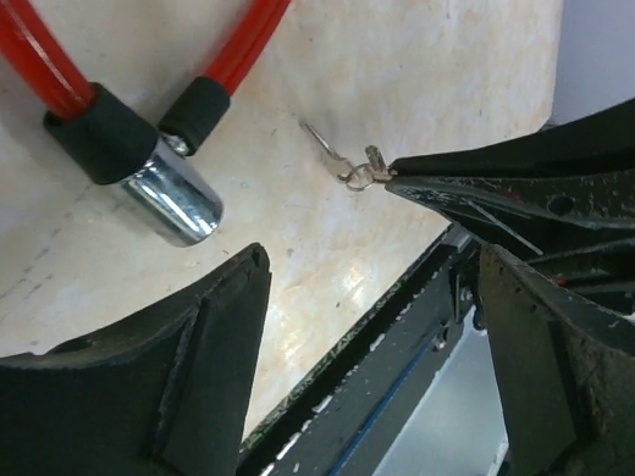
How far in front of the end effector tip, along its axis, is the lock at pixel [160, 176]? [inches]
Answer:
0.7
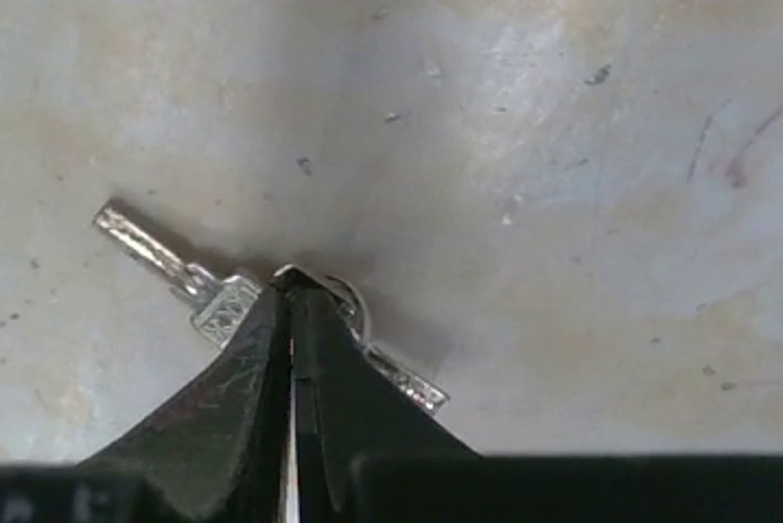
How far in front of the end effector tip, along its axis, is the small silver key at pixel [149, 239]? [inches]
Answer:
0.5
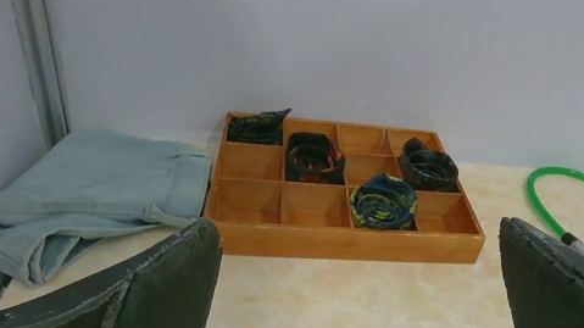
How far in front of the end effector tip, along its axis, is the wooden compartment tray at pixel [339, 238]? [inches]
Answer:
8.8
